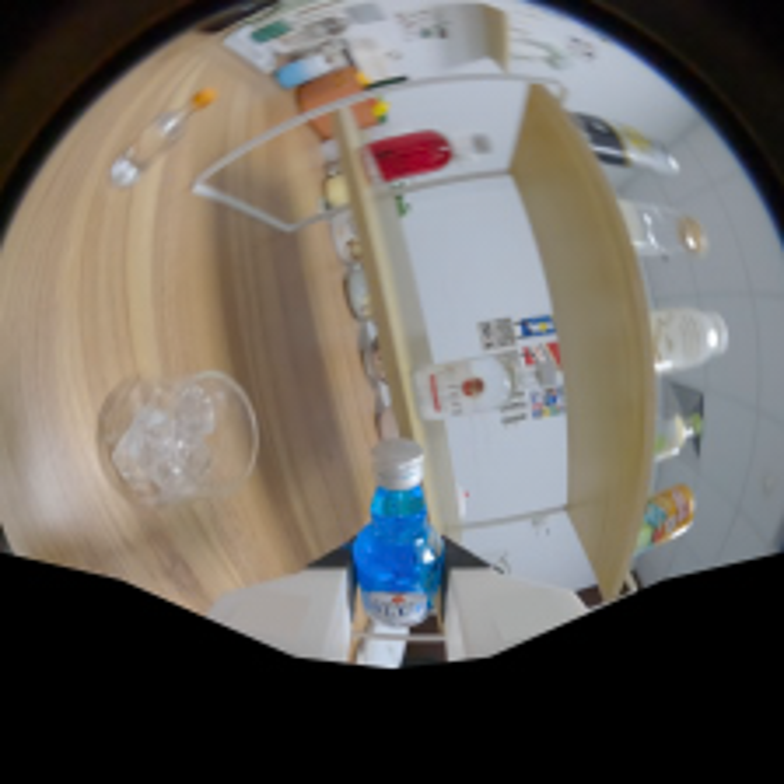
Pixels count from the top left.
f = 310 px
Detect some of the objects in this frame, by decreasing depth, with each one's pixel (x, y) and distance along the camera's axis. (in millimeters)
1. clear jar: [355, 281]; 576 mm
2. wooden shelf: [593, 274]; 191 mm
3. clear glass bottle: [484, 383]; 188 mm
4. red liquid bottle: [421, 152]; 167 mm

